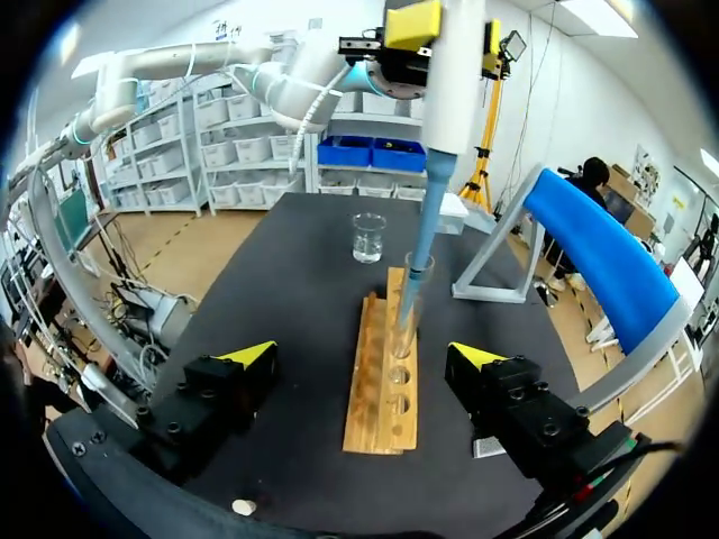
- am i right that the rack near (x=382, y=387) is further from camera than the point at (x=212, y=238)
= no
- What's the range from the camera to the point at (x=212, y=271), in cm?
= 152.1
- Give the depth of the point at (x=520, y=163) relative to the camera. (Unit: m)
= 2.006
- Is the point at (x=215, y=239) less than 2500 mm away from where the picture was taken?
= yes
